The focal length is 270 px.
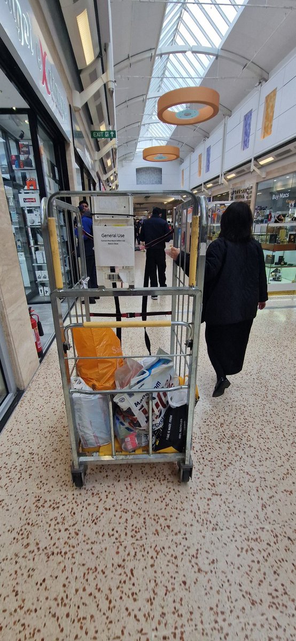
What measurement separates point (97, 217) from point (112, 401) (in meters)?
0.85

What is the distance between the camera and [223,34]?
28.3 feet

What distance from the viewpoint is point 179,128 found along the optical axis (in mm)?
16141

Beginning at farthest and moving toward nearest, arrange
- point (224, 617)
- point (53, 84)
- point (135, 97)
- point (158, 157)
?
point (158, 157) > point (135, 97) > point (53, 84) > point (224, 617)

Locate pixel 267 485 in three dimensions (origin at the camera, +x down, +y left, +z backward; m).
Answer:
(0.89, -0.65, -1.45)

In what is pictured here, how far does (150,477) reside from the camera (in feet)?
4.91

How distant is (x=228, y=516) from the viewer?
51.1 inches

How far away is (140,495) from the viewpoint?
1394 millimetres

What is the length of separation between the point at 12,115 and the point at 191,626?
4.70m

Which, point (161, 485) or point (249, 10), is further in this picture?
point (249, 10)

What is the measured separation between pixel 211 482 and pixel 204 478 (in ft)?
0.13

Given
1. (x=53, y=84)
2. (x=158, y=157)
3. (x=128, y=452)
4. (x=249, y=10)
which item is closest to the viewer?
(x=128, y=452)

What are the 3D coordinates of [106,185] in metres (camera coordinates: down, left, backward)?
(-8.42, 2.62, -16.84)

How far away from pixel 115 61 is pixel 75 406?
1047 cm

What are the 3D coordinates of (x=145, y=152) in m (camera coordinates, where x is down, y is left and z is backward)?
(-8.38, 0.12, -13.45)

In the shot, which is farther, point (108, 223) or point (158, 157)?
point (158, 157)

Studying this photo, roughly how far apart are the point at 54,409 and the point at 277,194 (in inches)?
407

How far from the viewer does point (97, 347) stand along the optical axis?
1.42 meters

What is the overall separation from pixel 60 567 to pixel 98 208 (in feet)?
4.79

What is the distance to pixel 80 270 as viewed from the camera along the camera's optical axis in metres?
1.82

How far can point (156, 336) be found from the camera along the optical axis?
3.31 meters

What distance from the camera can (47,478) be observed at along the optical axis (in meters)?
1.49

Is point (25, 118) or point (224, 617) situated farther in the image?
point (25, 118)
